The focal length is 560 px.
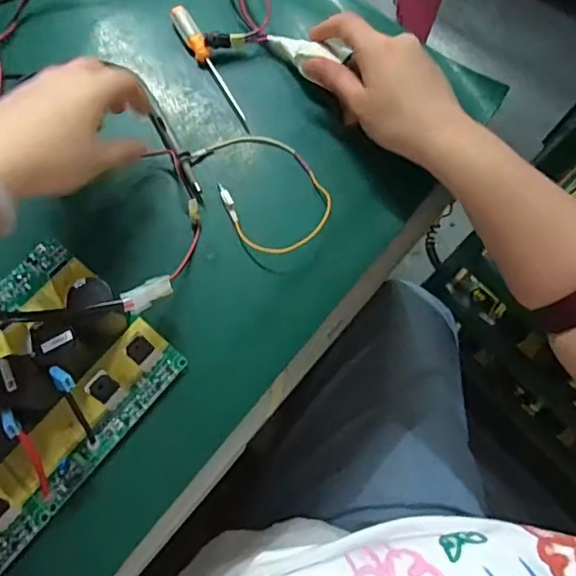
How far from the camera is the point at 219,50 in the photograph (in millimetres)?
436

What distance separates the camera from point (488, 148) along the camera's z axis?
1.220ft

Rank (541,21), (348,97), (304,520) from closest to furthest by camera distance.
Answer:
(348,97)
(304,520)
(541,21)

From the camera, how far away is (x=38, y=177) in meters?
0.291

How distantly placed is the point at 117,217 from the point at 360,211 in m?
0.186

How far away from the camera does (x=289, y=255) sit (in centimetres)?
41.9

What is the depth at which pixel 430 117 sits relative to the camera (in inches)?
14.96

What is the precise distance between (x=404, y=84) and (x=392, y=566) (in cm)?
28.9

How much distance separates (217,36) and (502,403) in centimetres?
74.2

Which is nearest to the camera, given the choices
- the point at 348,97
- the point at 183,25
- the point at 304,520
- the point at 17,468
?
the point at 17,468

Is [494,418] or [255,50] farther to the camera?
[494,418]

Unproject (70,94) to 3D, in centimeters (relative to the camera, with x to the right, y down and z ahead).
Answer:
(-12.6, -11.1, 30.1)

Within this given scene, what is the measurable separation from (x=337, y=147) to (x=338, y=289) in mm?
115

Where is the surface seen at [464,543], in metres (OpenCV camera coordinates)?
(0.085, 0.122, 0.297)

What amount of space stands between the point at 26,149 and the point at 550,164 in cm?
39.1

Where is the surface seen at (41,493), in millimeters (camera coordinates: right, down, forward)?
(-153, 125, 354)

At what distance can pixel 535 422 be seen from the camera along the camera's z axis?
93.1 centimetres

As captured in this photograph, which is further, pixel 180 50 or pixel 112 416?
pixel 180 50

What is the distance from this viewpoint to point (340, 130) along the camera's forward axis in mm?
440

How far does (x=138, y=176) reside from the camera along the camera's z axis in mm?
421

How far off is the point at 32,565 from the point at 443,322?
53.7cm

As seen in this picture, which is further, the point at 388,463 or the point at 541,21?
the point at 541,21

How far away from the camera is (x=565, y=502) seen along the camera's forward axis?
0.960 meters
